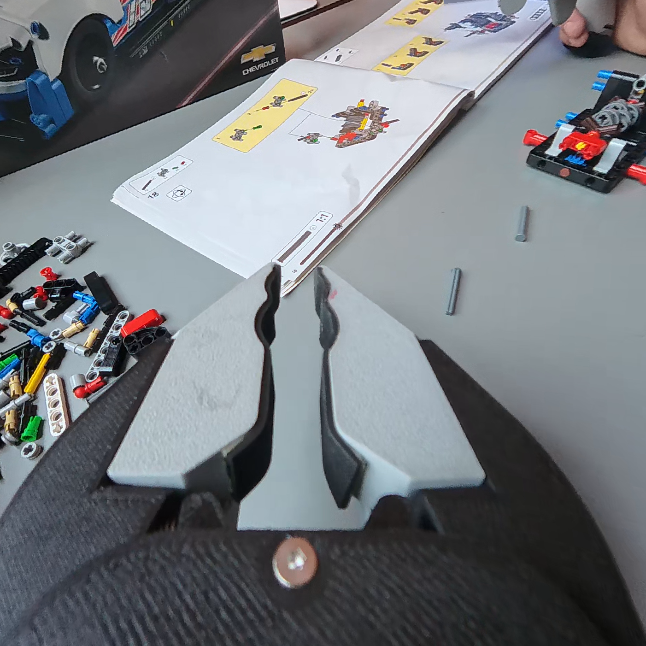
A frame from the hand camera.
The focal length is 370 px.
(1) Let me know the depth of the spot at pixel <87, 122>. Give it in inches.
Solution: 13.3 in
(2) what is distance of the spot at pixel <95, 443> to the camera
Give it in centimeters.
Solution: 6.8 cm
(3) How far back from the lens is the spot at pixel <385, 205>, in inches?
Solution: 10.5 in
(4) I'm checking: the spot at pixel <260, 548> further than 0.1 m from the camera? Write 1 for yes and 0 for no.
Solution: 0
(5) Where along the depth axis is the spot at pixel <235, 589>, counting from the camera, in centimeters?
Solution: 4.9 cm
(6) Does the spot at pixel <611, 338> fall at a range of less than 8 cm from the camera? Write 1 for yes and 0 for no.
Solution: 0
